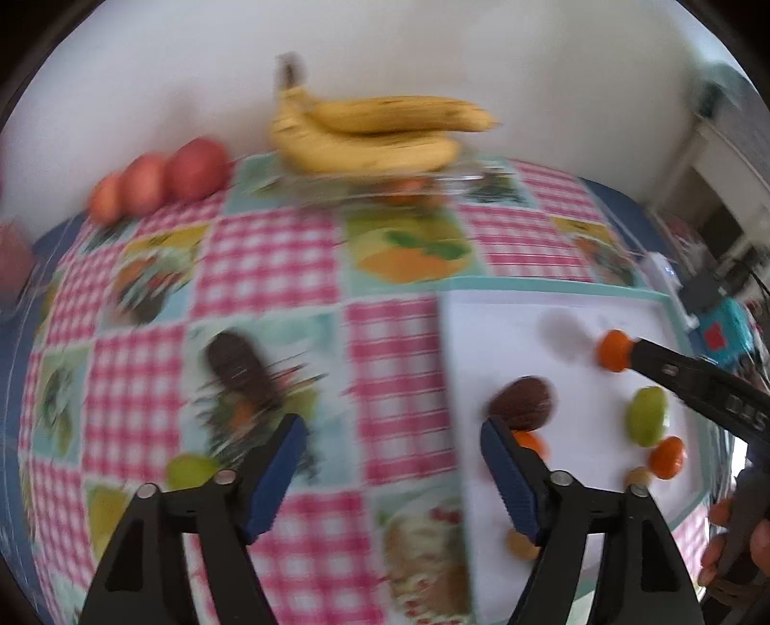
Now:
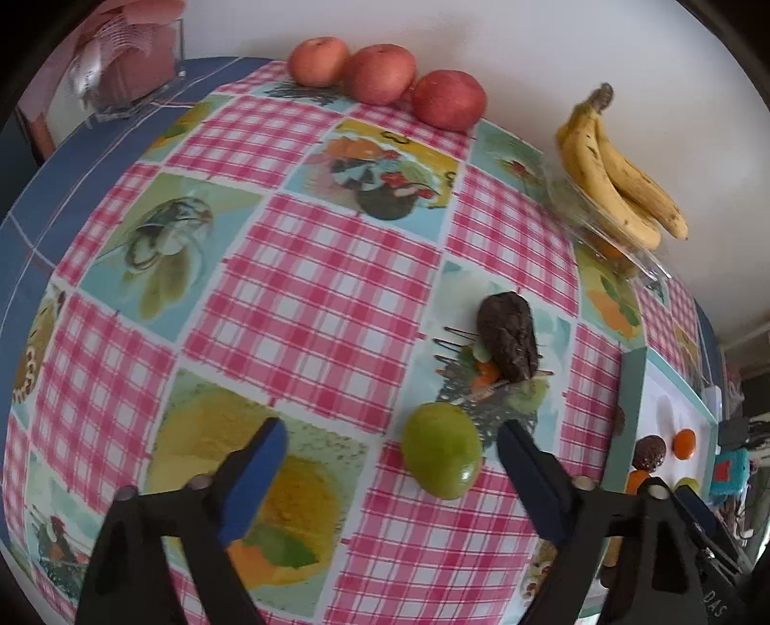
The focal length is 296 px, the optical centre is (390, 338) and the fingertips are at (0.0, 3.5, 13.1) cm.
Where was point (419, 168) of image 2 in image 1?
[170, 258]
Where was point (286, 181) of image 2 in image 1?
[99, 326]
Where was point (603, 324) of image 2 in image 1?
[389, 286]
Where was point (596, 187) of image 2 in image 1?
[307, 160]
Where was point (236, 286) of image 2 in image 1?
[91, 418]
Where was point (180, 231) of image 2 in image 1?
[61, 395]
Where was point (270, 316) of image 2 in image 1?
[109, 430]
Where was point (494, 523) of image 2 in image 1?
[308, 545]
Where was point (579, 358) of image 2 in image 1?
[359, 342]
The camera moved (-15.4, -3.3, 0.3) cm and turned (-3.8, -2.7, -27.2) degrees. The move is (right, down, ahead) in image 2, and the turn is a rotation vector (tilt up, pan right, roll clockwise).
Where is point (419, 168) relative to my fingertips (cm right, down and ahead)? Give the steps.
Same point in image 1: (170, 258)
Lens distortion: too large to triangulate
Depth ≈ 21.0 cm
Right of the camera ≈ 2.4 cm
Down from the camera ≈ -13.7 cm
Offset = (right, down, depth) - fingertips = (2.4, -13.7, 21.0) - (0.0, 3.5, 13.1) = (2.4, -17.2, 7.9) cm
Is that point where the fingertips would close? no
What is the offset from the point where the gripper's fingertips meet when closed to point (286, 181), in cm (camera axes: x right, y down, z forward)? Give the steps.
Same point in image 1: (99, 326)
Lens distortion: too large to triangulate
Depth ≈ 17.8 cm
Right of the camera ≈ -7.3 cm
Down from the camera ≈ -11.1 cm
Offset = (right, down, depth) - fingertips = (-7.3, -11.1, 17.8) - (0.0, 3.5, 13.1) = (-7.3, -14.6, 4.7) cm
Is that point where the fingertips would close? no
